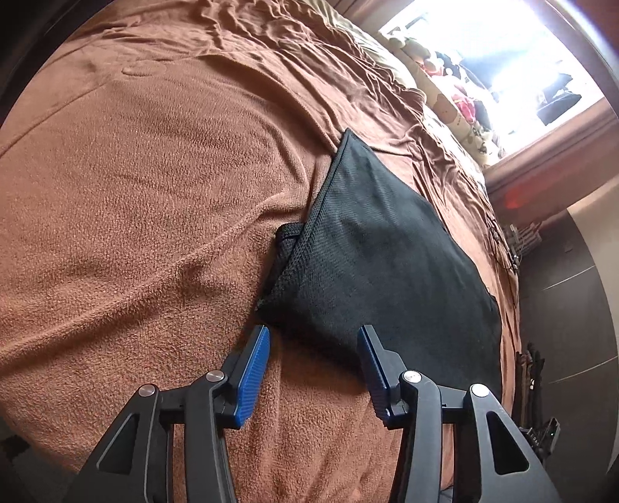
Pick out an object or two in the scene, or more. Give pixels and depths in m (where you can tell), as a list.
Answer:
- black mesh garment (379, 252)
- brown fleece blanket (135, 194): 0.107 m
- patterned pillow (445, 110): 1.151 m

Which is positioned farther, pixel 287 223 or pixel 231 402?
pixel 287 223

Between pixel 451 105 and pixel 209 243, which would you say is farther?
pixel 451 105

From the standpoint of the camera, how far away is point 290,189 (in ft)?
0.604

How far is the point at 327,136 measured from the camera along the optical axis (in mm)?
258

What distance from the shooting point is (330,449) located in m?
0.114

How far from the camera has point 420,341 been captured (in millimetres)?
206

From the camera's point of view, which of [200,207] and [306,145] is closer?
[200,207]

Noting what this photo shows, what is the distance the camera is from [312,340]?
13.5 cm

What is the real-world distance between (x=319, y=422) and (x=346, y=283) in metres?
0.099

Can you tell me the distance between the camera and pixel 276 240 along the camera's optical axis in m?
0.152

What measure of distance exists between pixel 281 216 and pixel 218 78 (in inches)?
7.83

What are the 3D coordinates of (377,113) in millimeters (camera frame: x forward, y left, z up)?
(441, -151, 347)

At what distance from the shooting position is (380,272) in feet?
0.670

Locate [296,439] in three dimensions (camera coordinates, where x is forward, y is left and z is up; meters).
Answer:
(0.108, 0.009, -0.100)

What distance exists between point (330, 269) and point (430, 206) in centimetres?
27.8

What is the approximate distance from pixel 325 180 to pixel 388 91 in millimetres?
536

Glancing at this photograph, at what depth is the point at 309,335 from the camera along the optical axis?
13.3 cm
